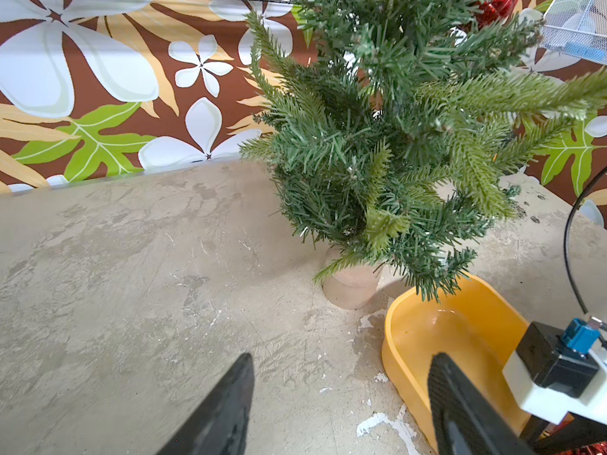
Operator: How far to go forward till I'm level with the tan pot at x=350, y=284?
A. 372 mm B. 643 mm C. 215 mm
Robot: C. 215 mm
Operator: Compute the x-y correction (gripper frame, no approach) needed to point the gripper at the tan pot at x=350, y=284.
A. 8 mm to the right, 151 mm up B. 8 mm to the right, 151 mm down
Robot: B. 8 mm to the right, 151 mm down
